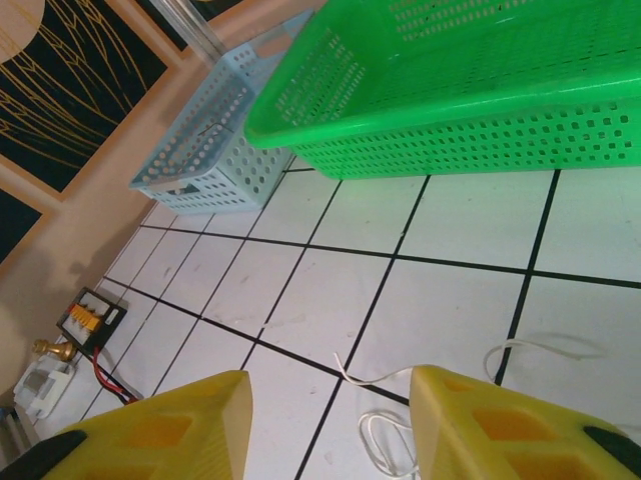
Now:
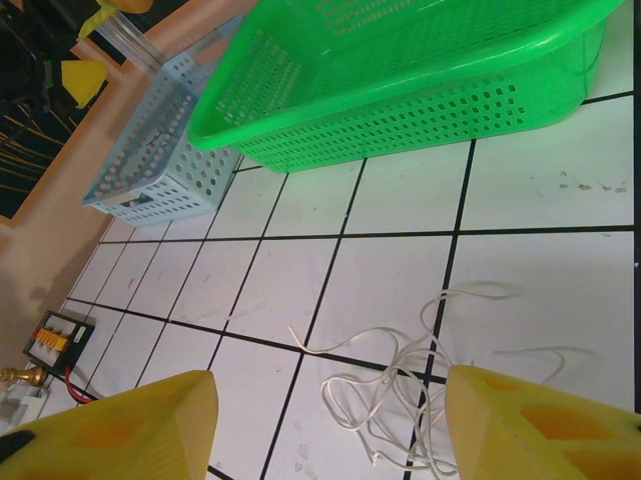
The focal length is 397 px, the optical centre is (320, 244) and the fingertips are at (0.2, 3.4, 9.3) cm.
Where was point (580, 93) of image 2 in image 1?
out of view
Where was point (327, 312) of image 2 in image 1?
[372, 338]
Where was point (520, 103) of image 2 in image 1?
[627, 137]
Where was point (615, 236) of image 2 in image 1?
out of view
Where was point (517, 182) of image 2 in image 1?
[609, 225]
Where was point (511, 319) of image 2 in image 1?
[591, 384]
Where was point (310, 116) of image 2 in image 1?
[375, 127]
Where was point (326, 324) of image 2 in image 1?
[370, 350]
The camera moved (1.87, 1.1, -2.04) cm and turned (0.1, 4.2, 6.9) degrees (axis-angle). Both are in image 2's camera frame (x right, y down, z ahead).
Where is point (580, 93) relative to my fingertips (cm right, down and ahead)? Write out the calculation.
Same point in image 1: out of view, so can't triangulate
Estimated depth ~ 25.0 cm
Right of the camera ~ 16.6 cm
Down from the camera ~ -9.6 cm
Offset = (right, down, depth) - fingertips = (16.6, -9.6, 25.0) - (0.2, 3.4, 9.3) = (16.4, -13.0, 15.7) cm
Between the fingers? no
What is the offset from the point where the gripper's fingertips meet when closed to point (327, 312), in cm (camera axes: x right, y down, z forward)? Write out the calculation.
Same point in image 1: (372, 338)
Lens distortion: small
Without the rotation = (372, 338) rotated by (-0.1, -4.2, -6.9) degrees = (354, 333)
Parallax in x = 354 - 327 = 27 px
Pixels from centre = 354 - 320 = 34 px
Depth = (focal length * move right - pixels from centre * move ahead) / parallax = (397 * 1.87 - 34 * (-2.04)) / 27 = (742.39 - (-69.36)) / 27 = 811.75 / 27 = 30.1 cm
Right of the camera = (x - centre x) * depth / focal length = (327 - 320) * 30.1 / 397 = 0.5 cm
Down from the camera = (y - centre y) * depth / focal length = (312 - 244) * 30.1 / 397 = 5.2 cm
Offset = (right, down, depth) - fingertips = (0.5, 5.2, 30.1) - (0.2, 3.4, 9.3) = (0.3, 1.8, 20.8) cm
Between the fingers? no
